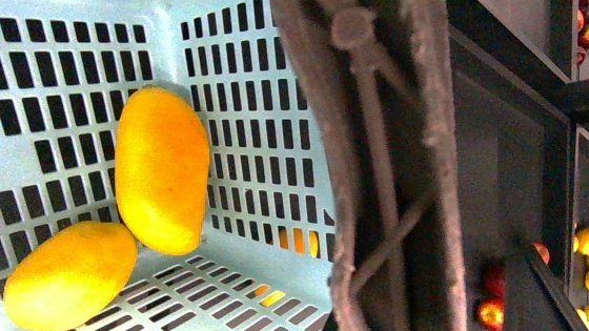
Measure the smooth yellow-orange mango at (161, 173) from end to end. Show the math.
Real span ~ 10.6 cm
Edge pixels: (156, 249), (167, 91)
Apparent span = sqrt((167 - 156)**2 + (249 - 91)**2) = 158 px
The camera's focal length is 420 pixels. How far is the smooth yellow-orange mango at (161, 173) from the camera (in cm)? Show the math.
Distance = focal length * real span / apparent span = 420 * 10.6 / 158 = 28.2 cm
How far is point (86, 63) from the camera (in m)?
0.269
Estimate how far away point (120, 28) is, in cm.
28.3
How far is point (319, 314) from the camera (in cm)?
28.2
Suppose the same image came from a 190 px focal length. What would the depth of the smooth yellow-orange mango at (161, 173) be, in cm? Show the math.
Distance = focal length * real span / apparent span = 190 * 10.6 / 158 = 12.7 cm
